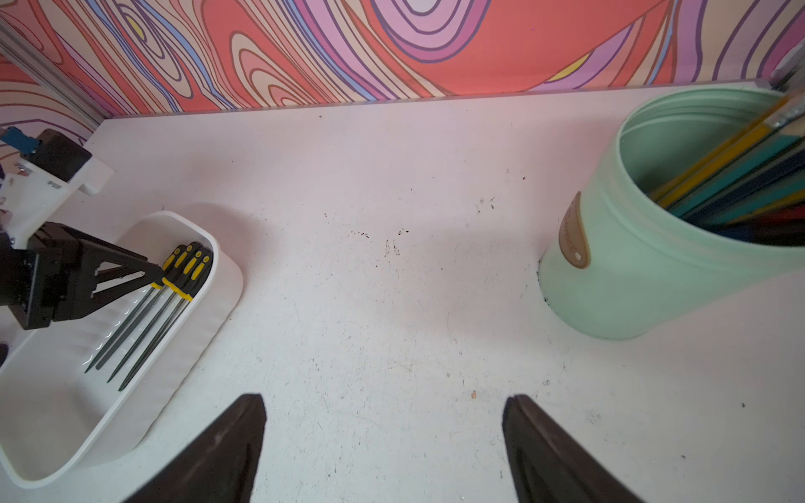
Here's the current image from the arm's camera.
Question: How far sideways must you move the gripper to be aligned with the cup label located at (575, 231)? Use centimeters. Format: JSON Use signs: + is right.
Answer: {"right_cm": 13.3}

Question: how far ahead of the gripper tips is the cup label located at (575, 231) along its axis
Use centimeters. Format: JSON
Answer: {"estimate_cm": 12.8}

